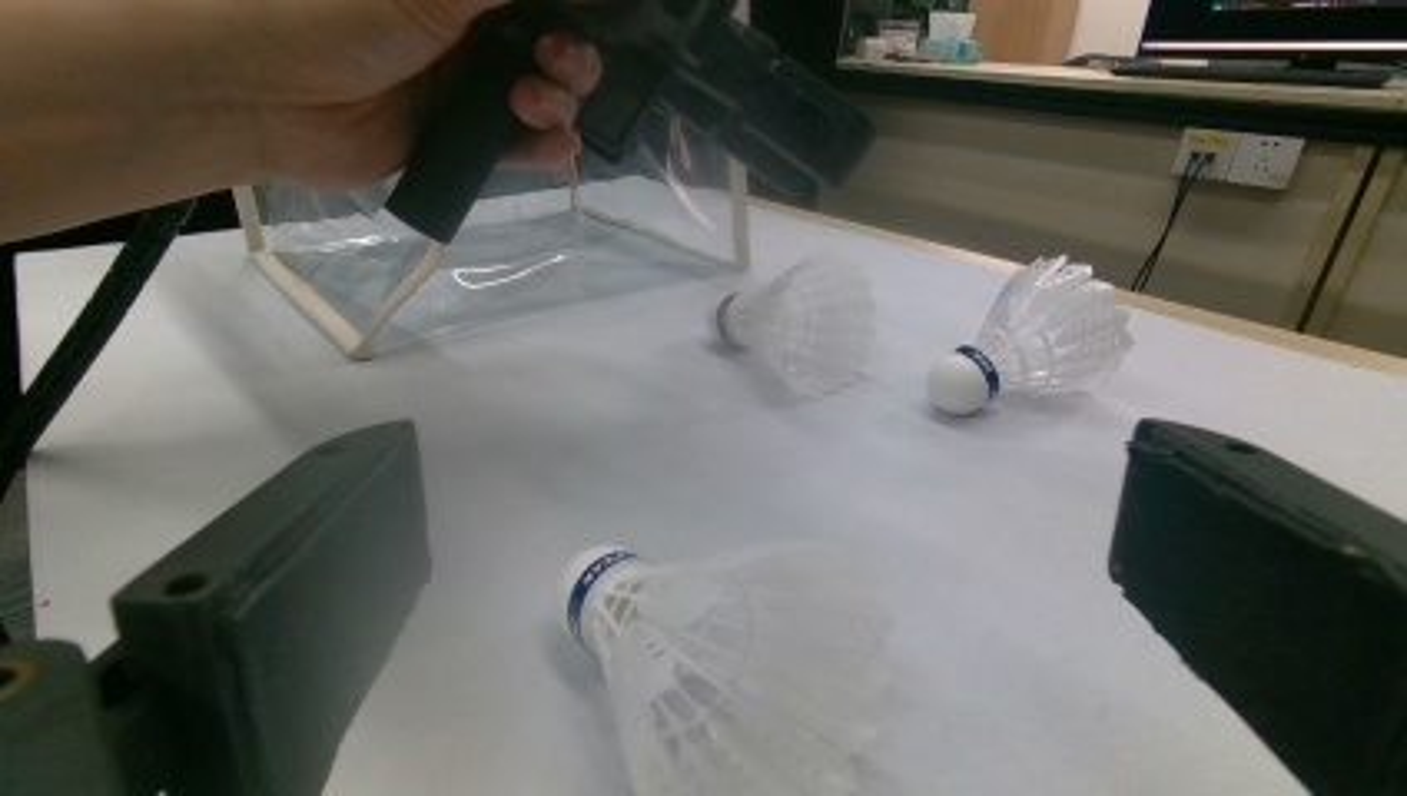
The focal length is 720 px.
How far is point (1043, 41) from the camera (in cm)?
174.4
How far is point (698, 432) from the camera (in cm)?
28.4
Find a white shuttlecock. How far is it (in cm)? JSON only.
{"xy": [1053, 339], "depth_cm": 29.2}
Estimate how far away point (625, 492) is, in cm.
24.7
